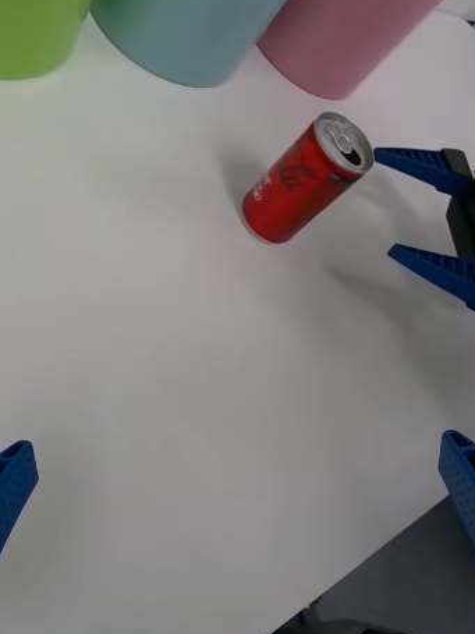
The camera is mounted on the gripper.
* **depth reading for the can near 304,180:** 15.1 inches
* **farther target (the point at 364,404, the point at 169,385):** the point at 364,404
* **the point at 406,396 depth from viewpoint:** 17.6 inches
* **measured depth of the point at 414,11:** 19.6 inches
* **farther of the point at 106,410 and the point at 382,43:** the point at 382,43
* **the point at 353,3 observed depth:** 19.1 inches
